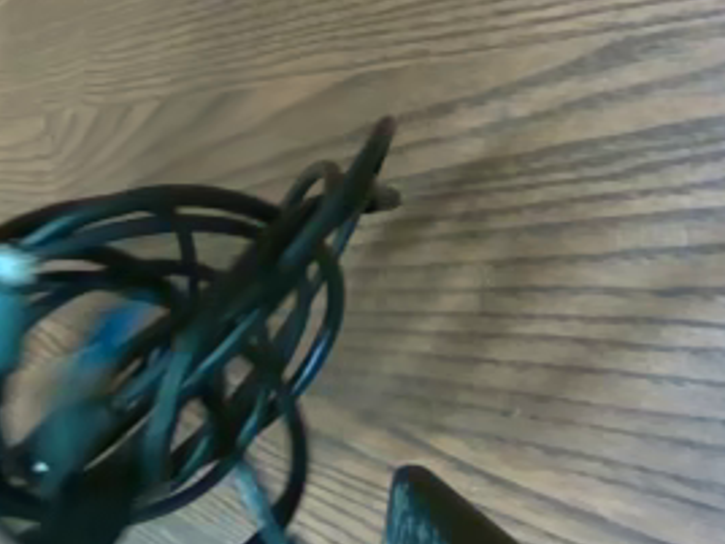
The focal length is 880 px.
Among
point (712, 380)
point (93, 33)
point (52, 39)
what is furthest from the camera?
point (52, 39)

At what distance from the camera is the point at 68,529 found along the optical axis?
0.18 m

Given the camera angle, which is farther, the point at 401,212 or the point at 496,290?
the point at 401,212

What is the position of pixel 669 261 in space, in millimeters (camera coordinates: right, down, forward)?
(75, -4, 245)

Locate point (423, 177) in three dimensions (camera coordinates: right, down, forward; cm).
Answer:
(1.9, -3.2, 30.0)

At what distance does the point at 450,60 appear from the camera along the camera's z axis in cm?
29.1

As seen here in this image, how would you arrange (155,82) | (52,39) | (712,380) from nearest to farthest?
(712,380), (155,82), (52,39)

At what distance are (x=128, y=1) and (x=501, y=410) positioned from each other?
0.936 ft

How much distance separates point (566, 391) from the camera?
10.48 inches

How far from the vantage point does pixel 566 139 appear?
26.4 cm

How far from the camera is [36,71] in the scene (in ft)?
1.68

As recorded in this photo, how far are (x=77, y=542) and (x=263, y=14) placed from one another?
0.24 meters

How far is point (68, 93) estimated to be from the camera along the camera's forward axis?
0.48 m

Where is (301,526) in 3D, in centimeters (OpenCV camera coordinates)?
(-2.4, 9.4, 34.1)

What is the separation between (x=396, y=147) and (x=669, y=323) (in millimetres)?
104

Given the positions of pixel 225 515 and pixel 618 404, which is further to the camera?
pixel 225 515

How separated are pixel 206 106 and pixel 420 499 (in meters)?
0.32

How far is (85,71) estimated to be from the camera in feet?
1.52

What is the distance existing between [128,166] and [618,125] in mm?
257

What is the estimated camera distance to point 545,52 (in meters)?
0.27

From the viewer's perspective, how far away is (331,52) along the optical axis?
1.079 feet

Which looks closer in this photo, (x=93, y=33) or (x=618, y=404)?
(x=618, y=404)

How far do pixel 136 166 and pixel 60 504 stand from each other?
26.8 cm
